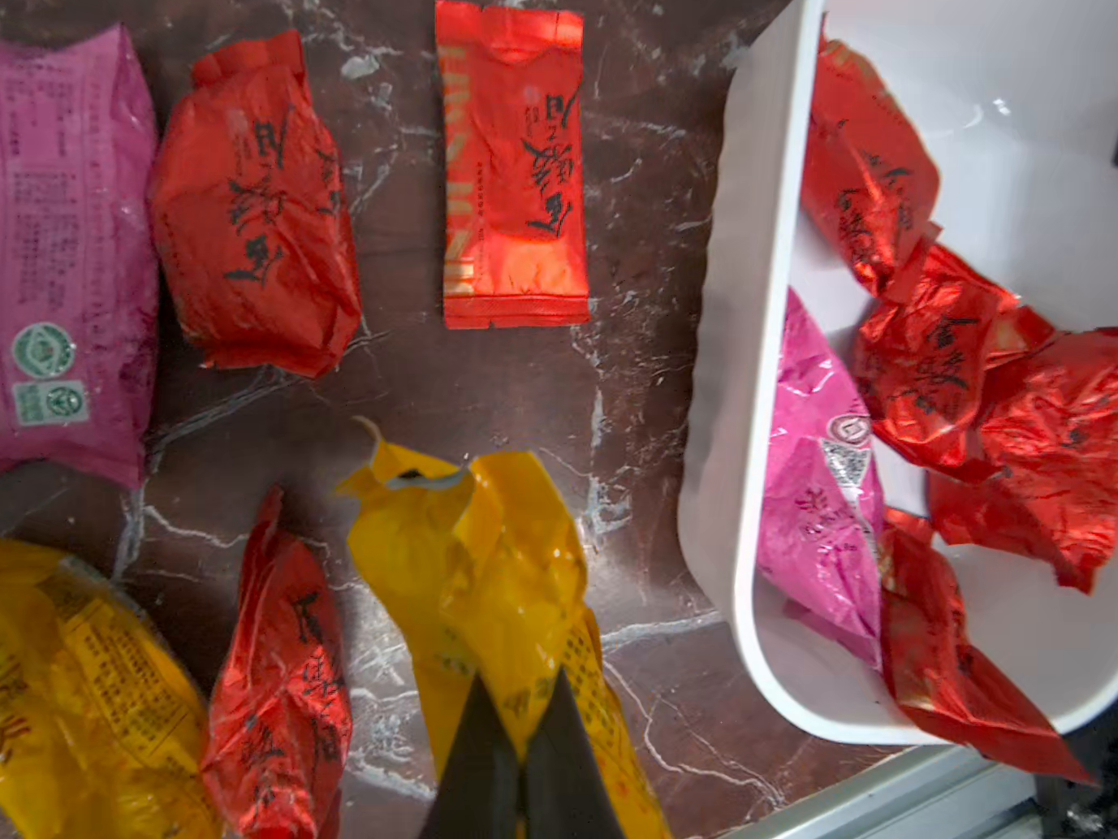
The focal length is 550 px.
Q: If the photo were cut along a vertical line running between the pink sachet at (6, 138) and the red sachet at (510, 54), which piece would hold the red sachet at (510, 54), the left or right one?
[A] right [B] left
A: A
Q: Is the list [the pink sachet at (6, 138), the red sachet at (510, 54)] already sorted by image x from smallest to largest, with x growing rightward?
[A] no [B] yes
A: B
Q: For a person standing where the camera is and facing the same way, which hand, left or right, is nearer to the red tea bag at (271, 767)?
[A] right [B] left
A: B
